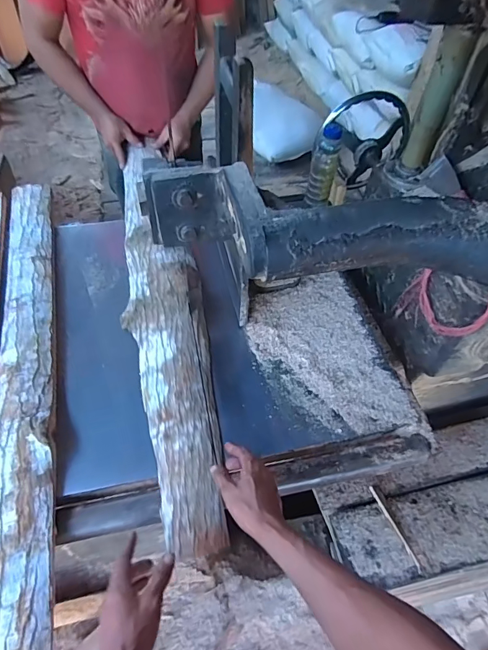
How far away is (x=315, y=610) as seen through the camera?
0.43 meters

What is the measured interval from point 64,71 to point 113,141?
0.654 feet

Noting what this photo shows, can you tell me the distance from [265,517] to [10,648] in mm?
341

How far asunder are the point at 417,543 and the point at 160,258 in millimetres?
772

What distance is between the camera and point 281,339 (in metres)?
0.80

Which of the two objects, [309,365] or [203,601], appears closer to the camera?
[309,365]

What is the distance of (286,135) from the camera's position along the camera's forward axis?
2462mm

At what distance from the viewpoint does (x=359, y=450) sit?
67.2 cm

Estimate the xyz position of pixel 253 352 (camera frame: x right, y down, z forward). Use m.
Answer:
(0.018, 0.052, 0.785)

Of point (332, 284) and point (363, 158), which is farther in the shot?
point (363, 158)

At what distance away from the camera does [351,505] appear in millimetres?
868

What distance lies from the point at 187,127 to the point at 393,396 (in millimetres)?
948

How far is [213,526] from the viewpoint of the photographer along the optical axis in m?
0.58

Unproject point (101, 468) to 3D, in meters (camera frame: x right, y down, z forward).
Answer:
(-0.227, 0.229, 0.649)

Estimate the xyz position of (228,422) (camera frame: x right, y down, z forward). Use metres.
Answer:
(-0.026, 0.166, 0.692)

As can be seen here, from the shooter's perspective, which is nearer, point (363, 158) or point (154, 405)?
point (154, 405)

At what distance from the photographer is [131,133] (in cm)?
117.1

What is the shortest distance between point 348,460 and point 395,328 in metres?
0.37

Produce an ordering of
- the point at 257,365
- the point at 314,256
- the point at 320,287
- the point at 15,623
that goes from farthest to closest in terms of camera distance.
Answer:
1. the point at 320,287
2. the point at 257,365
3. the point at 15,623
4. the point at 314,256

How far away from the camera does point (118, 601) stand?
460 mm

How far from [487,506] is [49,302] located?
97.1 cm

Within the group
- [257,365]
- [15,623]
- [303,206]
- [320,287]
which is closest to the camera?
[15,623]

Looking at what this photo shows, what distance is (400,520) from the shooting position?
81.9 centimetres
